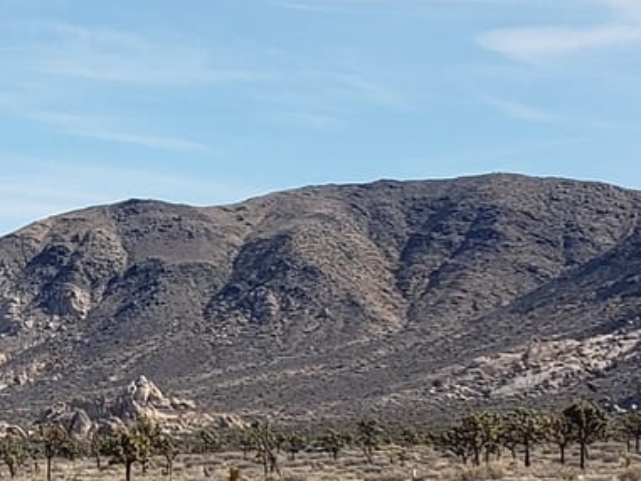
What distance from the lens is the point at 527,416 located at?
76.8 metres

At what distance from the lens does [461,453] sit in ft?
235

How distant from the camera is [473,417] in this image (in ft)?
235

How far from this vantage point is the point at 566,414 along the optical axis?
73.4m

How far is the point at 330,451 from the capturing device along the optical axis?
79243mm
